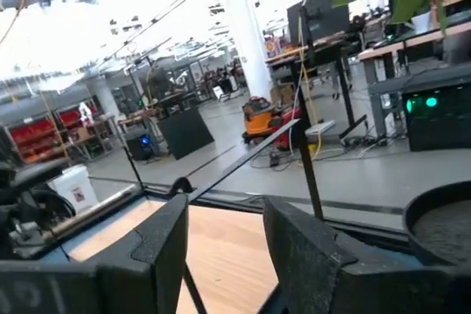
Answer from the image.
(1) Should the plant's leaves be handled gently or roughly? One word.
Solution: Gently
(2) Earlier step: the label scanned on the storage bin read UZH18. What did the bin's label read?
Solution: The bin's label read UZH18.
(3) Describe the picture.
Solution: A dark two-fingered gripper is over a light wood surface in a large workshop-like room with desks, equipment, a white column and an orange and black machine on a grey floor.
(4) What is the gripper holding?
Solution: The gripper doesn't appear to be holding anything.
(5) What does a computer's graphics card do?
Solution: It processes and renders the images shown on the screen.
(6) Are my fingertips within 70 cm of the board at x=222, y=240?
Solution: Yes.
